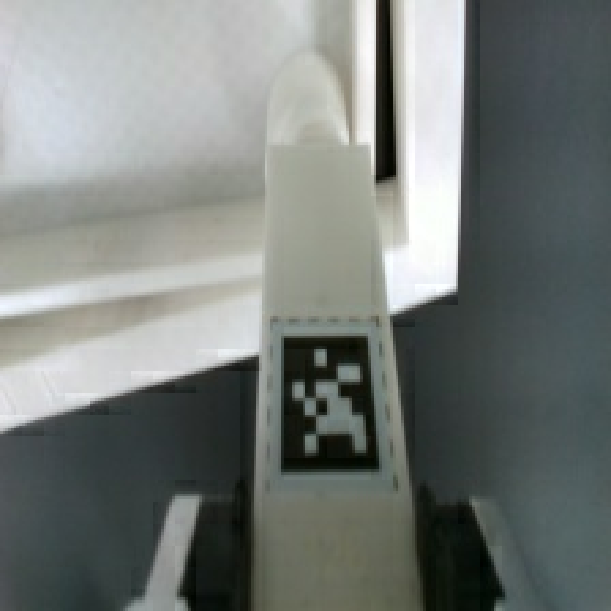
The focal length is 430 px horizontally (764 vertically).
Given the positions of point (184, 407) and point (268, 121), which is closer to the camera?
point (268, 121)

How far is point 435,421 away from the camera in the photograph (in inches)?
10.02

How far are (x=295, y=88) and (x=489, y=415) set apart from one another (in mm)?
178

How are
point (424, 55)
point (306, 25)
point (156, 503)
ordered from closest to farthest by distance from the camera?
point (424, 55) → point (306, 25) → point (156, 503)

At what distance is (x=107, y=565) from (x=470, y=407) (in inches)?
9.67

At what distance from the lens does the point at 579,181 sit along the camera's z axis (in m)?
0.199

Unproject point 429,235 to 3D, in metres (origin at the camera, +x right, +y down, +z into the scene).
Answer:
(0.048, -0.015, 0.173)

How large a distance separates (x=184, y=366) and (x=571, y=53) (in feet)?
0.592

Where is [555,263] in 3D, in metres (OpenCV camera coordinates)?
(0.122, -0.010, 0.215)

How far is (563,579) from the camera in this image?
324 mm

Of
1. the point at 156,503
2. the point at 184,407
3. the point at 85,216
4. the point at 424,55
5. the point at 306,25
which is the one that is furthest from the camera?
the point at 156,503

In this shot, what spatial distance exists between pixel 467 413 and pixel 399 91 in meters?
0.136

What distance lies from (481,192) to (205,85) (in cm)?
12.5

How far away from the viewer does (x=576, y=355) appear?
240 millimetres

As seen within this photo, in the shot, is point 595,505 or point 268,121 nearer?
point 268,121

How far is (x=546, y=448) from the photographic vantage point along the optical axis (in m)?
0.268

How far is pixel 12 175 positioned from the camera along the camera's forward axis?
186 millimetres

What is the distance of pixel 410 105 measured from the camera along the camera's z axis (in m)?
0.154

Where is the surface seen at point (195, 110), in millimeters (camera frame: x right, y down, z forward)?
(-47, -44, 178)

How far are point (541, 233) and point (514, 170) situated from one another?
2.8cm

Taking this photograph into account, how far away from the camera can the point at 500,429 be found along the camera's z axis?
0.850 feet

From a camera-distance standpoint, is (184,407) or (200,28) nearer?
(200,28)

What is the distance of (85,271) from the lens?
0.178m
